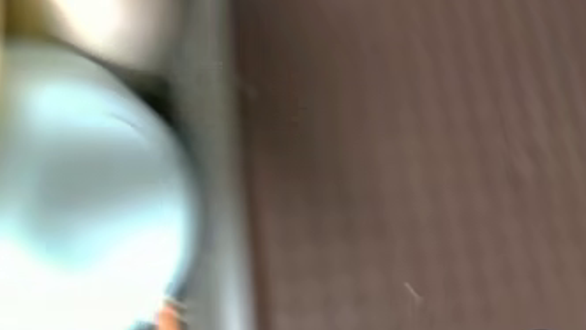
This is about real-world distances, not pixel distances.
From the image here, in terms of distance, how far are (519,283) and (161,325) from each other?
0.20 metres

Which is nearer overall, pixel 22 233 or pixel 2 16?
pixel 22 233

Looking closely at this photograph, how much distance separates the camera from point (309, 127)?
0.32m

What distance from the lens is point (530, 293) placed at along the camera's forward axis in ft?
1.06

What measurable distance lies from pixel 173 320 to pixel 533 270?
0.20 metres

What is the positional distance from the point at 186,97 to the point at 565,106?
9.99 inches

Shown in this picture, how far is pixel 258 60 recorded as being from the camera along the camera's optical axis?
320mm

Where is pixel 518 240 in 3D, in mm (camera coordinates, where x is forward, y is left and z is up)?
(331, -128, -43)

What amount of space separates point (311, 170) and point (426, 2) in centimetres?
13.4

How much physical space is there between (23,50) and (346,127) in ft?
0.61

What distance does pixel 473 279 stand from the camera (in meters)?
0.32

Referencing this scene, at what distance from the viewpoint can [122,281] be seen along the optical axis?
0.640ft

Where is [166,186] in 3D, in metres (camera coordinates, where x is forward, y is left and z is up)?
(0.200, 0.044, -0.007)

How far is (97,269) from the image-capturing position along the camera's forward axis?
0.620 ft

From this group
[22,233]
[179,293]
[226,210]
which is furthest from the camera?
[179,293]

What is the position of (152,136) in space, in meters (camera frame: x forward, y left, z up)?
(0.195, 0.048, 0.010)

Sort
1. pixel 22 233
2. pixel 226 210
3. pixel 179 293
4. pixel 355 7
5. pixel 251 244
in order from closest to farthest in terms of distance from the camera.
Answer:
pixel 22 233, pixel 226 210, pixel 179 293, pixel 251 244, pixel 355 7

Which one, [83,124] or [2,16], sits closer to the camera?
[83,124]

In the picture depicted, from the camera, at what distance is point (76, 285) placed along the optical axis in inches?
7.32

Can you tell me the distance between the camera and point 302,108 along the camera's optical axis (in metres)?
0.32

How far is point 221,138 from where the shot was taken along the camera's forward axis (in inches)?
7.93

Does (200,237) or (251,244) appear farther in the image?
(251,244)

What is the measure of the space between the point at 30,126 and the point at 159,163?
45 millimetres
